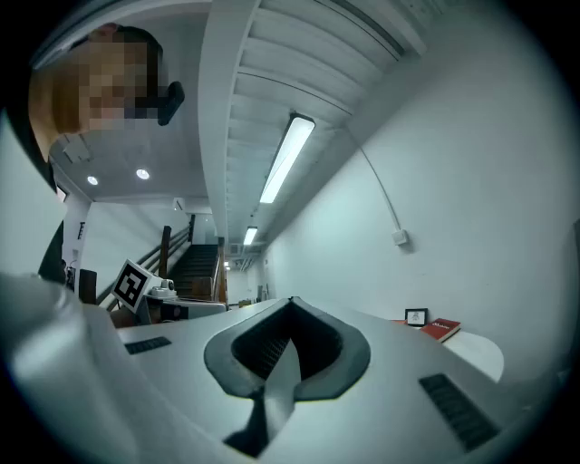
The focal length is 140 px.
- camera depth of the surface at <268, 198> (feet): 5.7
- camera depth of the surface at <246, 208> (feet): 8.5
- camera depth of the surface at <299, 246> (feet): 7.0
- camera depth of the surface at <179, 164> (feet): 7.9
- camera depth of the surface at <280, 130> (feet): 4.1
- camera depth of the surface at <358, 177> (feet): 3.6
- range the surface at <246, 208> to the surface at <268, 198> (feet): 3.4
